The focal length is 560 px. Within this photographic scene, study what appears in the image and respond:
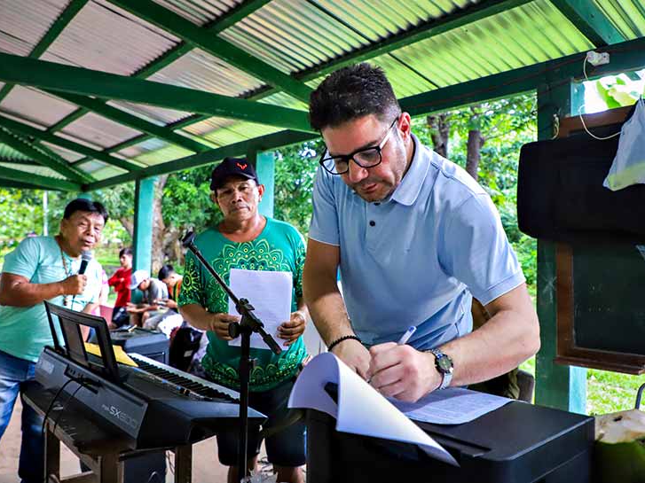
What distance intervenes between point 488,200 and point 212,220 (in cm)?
1195

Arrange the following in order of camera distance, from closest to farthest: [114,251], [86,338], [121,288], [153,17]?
[86,338] < [153,17] < [121,288] < [114,251]

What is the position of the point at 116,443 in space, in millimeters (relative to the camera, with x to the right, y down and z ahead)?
(-624, 614, 1687)

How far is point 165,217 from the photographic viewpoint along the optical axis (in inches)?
534

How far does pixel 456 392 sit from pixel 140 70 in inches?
184

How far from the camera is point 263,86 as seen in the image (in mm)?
4574

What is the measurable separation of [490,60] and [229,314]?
2004mm

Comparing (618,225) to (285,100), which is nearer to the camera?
(618,225)

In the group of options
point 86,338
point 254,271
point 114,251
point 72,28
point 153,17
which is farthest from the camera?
point 114,251

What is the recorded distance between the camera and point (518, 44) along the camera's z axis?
2.91m

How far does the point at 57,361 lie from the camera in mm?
2231

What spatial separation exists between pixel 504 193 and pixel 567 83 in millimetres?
6146

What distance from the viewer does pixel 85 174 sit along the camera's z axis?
9510 mm

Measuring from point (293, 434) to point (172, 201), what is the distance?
11729 mm

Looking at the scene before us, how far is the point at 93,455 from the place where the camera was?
1625 mm

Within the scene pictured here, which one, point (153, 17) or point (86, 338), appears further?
point (153, 17)

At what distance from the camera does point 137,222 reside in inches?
314

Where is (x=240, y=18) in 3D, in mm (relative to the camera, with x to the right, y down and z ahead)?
(-538, -1473, 3689)

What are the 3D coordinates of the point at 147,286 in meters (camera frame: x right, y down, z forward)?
(-2.24, 0.58, 7.15)

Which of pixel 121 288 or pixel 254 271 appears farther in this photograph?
pixel 121 288

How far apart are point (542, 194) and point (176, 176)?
12.0 metres

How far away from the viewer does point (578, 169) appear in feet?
8.16

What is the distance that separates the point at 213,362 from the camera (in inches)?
95.1
